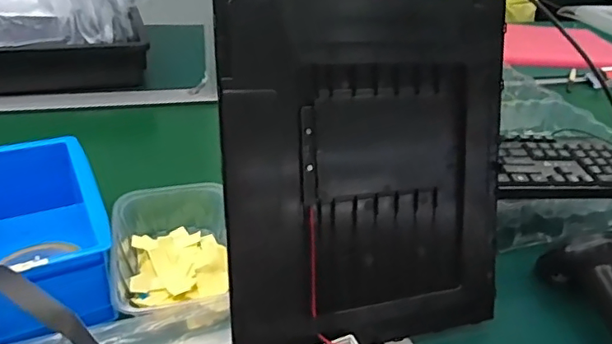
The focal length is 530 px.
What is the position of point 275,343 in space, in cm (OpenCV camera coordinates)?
(-2.3, 13.5, 42.3)

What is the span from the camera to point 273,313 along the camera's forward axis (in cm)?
41.9

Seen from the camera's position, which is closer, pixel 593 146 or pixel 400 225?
pixel 400 225

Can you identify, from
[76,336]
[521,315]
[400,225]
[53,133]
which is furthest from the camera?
[53,133]

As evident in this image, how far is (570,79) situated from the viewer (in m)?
1.09

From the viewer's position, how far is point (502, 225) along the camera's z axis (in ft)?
2.00

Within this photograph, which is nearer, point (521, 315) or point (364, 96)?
point (364, 96)

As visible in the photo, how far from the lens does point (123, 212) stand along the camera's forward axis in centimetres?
54.3

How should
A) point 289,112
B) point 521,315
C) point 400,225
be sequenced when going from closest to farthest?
1. point 289,112
2. point 400,225
3. point 521,315

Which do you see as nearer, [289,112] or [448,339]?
[289,112]

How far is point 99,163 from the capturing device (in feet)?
3.14

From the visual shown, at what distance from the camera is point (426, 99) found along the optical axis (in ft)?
1.42

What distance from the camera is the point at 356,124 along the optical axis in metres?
0.42

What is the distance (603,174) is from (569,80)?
1.878 ft

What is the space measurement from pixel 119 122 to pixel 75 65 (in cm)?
11.4

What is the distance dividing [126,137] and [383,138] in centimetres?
65.5

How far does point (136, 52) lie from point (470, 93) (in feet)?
2.24

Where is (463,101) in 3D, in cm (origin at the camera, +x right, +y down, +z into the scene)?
(13.5, -6.0, 44.2)

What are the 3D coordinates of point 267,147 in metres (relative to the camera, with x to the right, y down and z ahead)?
(-0.028, -0.018, 0.393)

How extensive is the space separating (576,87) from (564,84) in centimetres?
2.6

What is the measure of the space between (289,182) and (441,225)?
0.477ft

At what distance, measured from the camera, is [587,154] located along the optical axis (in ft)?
2.06

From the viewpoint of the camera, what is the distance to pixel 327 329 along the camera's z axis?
43.2 centimetres
